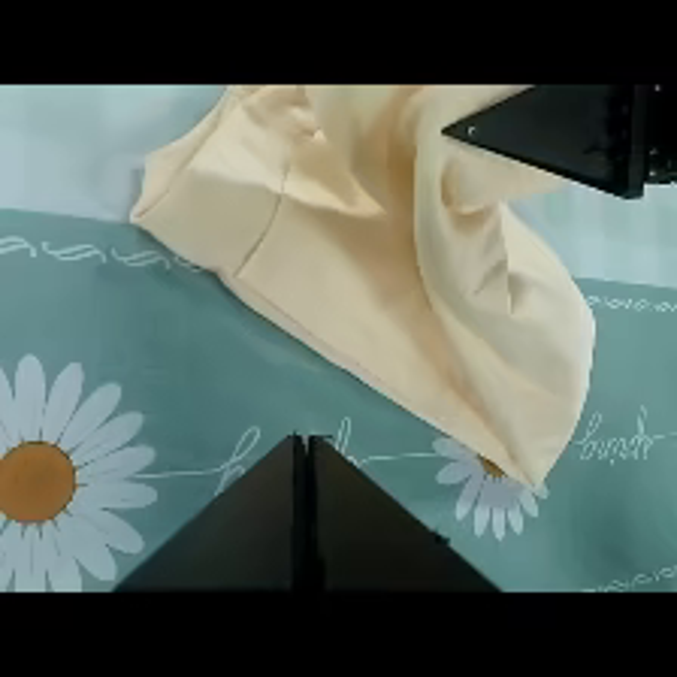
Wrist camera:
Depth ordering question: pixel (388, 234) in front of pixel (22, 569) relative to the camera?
No.
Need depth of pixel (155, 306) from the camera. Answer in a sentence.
That's 383 millimeters.
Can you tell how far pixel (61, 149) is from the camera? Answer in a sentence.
I'd estimate 367 millimeters.
